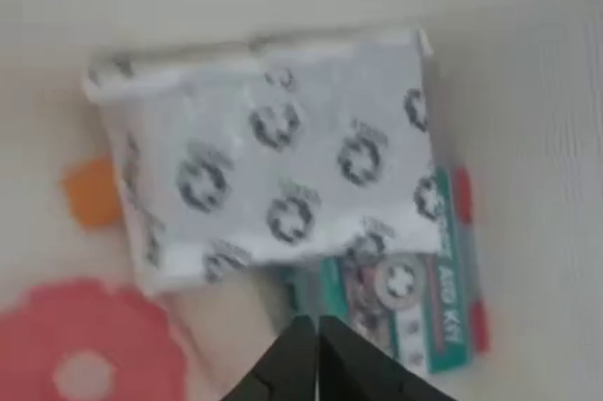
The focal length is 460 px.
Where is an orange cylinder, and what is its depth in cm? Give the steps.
Pixel: (91, 192)
Edges: (83, 160), (99, 225)
Size in the image = √((99 − 83)² + (225 − 160)²) = 67 px
Real size ≈ 4.1 cm
Distance from the camera = focal length × real size ÷ size in the image = 460 × 4.1 ÷ 67 = 28.1 cm
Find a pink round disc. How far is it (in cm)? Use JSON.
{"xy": [61, 372], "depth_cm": 27.8}
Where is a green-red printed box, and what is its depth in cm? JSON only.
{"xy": [417, 303], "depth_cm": 28.6}
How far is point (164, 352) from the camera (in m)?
0.289
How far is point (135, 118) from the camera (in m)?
0.217
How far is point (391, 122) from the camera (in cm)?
24.5
